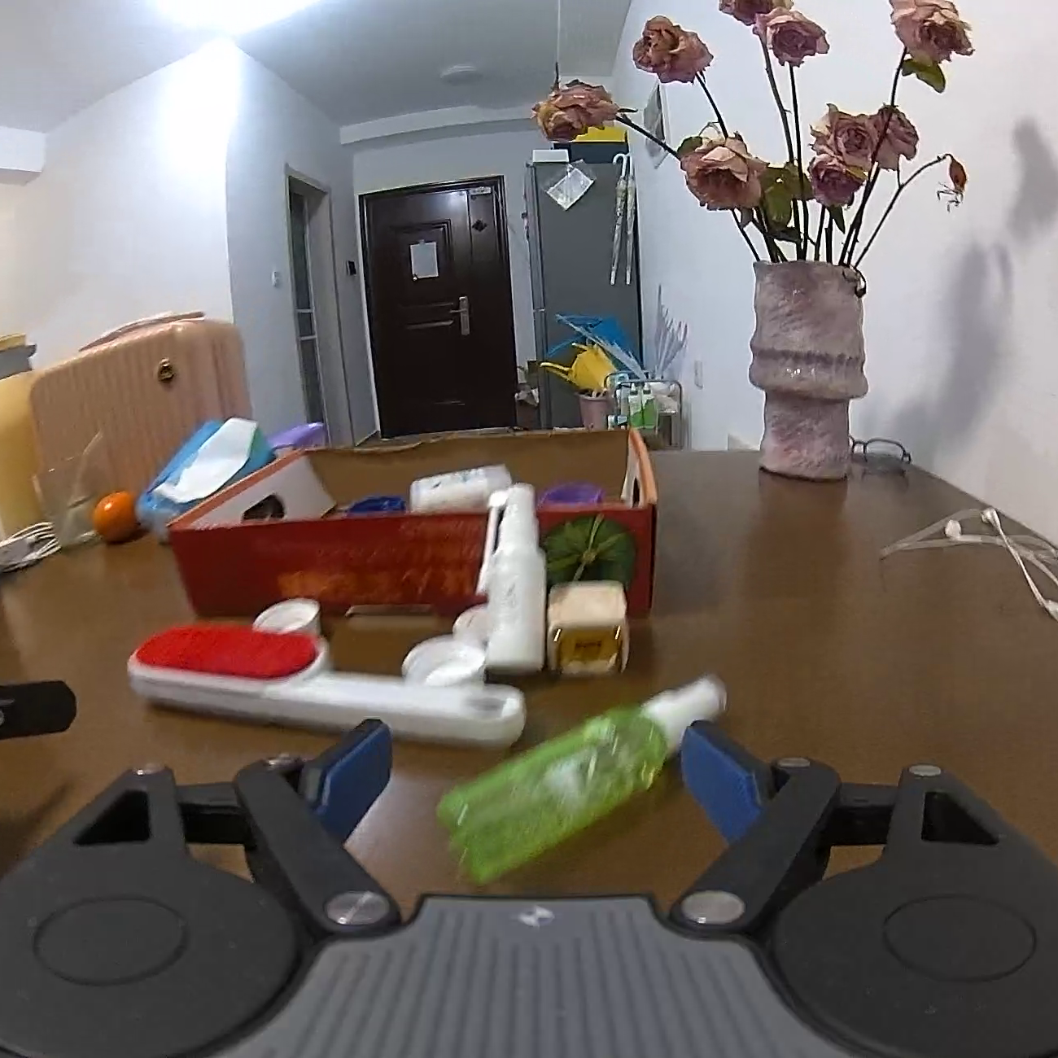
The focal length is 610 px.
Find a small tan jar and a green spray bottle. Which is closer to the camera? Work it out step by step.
Small tan jar: pixel (588, 629), depth ≈ 29.8 cm
Green spray bottle: pixel (570, 782), depth ≈ 20.1 cm
Comparison: 20.1 < 29.8
Closer to the camera: green spray bottle
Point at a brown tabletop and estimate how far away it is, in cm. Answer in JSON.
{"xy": [822, 619], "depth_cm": 34.1}
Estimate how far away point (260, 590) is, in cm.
37.9
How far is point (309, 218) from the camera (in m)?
3.472
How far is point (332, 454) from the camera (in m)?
0.565
